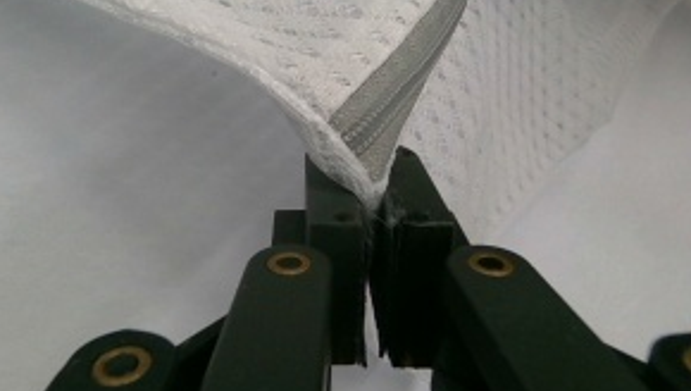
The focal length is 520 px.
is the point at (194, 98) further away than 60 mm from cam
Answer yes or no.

Yes

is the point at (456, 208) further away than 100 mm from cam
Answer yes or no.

Yes

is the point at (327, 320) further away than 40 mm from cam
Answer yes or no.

Yes

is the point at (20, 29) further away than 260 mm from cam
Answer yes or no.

No

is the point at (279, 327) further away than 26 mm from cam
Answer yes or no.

Yes

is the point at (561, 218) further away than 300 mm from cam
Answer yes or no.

No

